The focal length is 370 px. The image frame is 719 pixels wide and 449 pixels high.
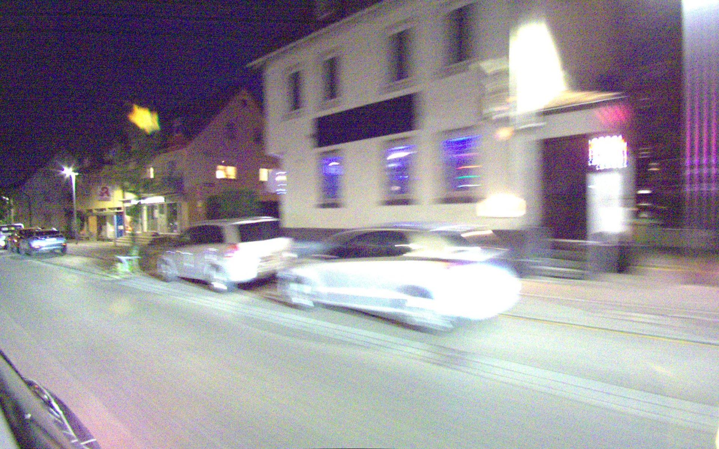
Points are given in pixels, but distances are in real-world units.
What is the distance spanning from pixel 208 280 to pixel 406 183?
5602mm

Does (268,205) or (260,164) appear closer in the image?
(268,205)

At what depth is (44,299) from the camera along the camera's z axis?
8.21 metres

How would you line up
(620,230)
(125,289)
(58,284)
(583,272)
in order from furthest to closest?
(620,230) > (58,284) > (125,289) > (583,272)

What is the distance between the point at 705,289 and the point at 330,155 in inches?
379

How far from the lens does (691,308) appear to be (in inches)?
218

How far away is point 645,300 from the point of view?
608 cm

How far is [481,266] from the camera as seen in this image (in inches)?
190

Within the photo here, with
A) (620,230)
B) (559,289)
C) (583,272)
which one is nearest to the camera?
(559,289)

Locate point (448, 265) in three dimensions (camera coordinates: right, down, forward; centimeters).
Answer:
(118, 52, 471)

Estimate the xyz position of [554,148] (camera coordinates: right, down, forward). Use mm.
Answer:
(5254, -1904, 9802)

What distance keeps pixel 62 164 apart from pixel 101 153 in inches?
392

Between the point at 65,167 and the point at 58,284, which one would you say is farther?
the point at 65,167

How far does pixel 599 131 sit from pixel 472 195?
9.30 feet

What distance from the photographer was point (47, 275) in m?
13.0

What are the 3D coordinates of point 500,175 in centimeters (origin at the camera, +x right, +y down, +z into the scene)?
(340, -108, 865)

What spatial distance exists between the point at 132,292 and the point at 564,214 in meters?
11.6

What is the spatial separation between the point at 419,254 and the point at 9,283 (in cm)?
1253

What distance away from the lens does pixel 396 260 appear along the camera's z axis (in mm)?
5198

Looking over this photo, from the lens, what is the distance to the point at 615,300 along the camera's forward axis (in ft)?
20.3

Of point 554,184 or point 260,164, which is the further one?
point 260,164

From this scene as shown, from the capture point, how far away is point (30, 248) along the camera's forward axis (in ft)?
71.4

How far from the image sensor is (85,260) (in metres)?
18.3
